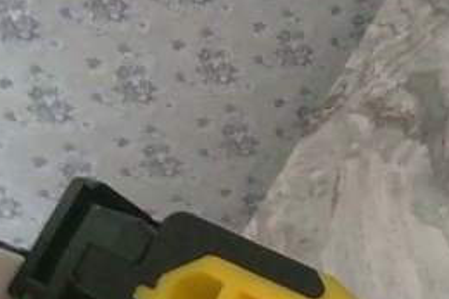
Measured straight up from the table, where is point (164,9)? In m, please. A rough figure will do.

Its height is 0.17 m.

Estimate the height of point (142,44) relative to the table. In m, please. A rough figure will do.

Its height is 0.17 m.

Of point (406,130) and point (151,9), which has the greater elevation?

It's point (151,9).

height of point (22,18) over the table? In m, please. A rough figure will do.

It's 0.28 m up.

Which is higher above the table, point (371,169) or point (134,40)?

Point (134,40) is higher.

